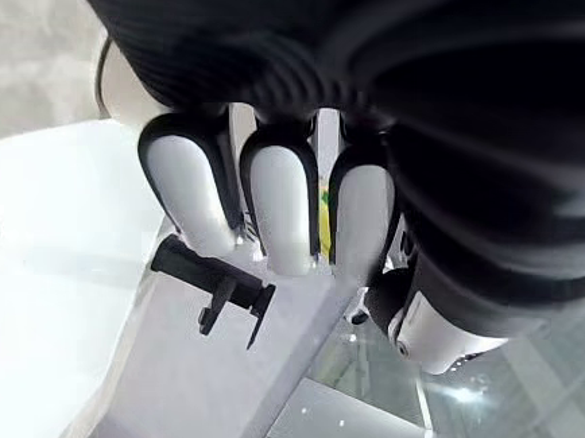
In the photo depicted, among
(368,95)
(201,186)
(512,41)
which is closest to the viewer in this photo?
(512,41)

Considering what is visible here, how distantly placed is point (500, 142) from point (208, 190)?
67mm

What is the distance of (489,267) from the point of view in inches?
2.60

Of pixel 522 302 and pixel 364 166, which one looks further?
pixel 364 166

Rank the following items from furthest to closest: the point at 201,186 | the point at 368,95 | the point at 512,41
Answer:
the point at 201,186
the point at 368,95
the point at 512,41

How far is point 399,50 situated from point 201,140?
0.048 meters

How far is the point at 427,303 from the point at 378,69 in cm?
4.8

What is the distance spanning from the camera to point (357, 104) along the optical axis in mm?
83

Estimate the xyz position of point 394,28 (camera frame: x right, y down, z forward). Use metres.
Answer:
(0.015, -0.028, 0.064)

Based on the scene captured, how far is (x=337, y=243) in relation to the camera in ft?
0.357

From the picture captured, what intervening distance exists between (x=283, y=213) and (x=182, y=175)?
2.5 centimetres

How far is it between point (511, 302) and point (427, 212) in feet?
0.074

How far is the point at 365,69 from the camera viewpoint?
2.88 inches

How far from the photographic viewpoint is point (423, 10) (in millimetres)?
59

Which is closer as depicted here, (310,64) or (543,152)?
(543,152)

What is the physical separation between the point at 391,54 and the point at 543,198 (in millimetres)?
33

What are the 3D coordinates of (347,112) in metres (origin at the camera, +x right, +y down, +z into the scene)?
(0.012, -0.022, 0.090)

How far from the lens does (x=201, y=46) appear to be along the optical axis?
0.259 ft

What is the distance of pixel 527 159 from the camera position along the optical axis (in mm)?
58

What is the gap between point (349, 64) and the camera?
0.245ft

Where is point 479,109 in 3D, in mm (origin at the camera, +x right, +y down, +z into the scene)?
(27, -16, 59)

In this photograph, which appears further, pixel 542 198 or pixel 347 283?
pixel 347 283

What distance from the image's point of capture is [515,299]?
6.8 centimetres
